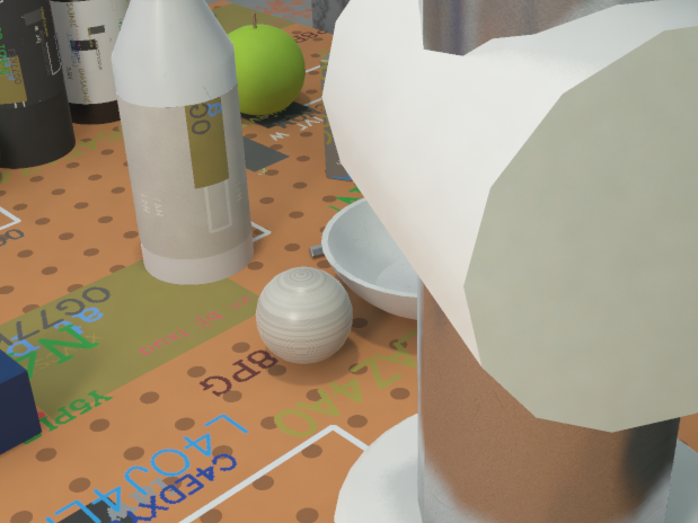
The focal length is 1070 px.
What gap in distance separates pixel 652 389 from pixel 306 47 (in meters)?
0.615

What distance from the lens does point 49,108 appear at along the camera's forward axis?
2.144 ft

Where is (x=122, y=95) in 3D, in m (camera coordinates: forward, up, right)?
(0.496, 0.077, -0.106)

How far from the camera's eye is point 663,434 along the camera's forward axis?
0.964 ft

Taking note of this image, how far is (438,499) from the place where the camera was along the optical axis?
0.319 metres

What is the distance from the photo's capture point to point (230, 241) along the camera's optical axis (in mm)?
534

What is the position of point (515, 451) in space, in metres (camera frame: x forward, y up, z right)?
(0.285, -0.051, 0.044)

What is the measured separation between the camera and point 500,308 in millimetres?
227

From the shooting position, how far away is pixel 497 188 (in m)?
0.212

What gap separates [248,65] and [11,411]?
0.322 m

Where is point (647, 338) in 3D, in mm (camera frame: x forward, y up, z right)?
(245, -18, 68)

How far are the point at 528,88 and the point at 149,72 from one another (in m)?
0.297

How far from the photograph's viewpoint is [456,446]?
0.299 m

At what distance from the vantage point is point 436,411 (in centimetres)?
30.3

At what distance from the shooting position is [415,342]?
1.600 feet
